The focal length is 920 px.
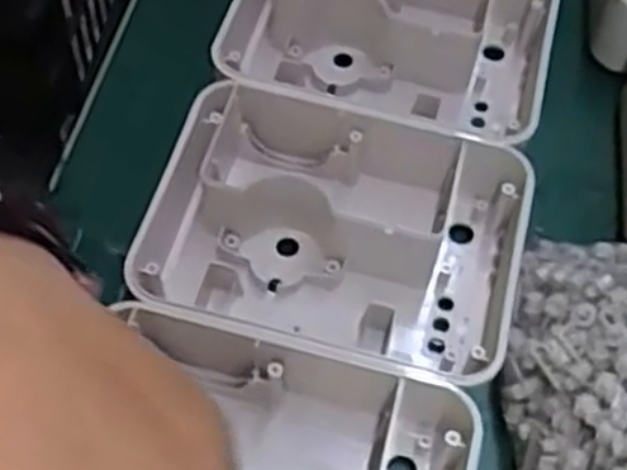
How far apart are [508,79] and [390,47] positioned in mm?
56

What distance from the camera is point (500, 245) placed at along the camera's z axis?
13.87 inches

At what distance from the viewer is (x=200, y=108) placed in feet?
1.139

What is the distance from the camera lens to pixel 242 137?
0.362 metres

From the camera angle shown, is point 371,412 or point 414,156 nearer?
point 371,412

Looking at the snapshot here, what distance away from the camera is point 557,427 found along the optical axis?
28.5 centimetres

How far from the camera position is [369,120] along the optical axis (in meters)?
0.344

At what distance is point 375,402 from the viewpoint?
31.8cm

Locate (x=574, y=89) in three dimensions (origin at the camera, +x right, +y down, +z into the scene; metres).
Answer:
(0.121, -0.067, 0.423)

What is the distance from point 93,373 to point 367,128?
180 millimetres

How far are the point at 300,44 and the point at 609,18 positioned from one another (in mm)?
132

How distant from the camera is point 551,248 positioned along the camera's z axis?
0.342 meters

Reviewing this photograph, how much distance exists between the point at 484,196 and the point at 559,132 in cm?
8.6

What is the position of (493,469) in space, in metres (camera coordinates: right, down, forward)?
(0.063, 0.081, 0.320)

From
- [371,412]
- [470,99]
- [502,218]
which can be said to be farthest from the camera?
[470,99]

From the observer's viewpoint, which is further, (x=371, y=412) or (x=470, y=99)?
(x=470, y=99)

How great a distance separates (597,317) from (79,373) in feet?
0.556

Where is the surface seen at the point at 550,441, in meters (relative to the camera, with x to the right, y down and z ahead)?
(0.073, 0.064, 0.283)

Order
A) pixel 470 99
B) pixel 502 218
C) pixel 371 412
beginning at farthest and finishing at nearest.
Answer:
pixel 470 99
pixel 502 218
pixel 371 412

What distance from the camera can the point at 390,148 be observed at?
0.354 m

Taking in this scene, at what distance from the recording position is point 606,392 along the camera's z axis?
10.58 inches

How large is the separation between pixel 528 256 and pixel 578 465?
0.300ft
